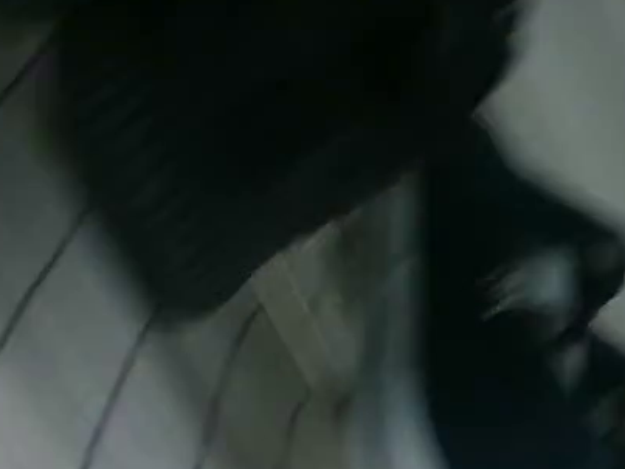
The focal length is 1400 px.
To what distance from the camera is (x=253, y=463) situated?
0.631 metres

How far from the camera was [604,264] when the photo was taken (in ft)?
1.738

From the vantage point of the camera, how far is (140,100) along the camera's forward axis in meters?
0.390

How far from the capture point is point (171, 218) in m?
0.397

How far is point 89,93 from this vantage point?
0.392 meters

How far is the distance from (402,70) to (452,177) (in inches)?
4.61

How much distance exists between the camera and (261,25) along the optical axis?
15.45 inches

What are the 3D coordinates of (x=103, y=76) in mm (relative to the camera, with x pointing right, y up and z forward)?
(-56, 43, 391)

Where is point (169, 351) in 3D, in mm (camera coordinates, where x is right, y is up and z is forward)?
(-60, -50, 612)

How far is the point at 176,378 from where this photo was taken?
604 mm

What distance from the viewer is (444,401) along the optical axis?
0.465m

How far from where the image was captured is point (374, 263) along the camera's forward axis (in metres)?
0.511

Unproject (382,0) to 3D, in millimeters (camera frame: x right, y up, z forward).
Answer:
(20, 66, 398)
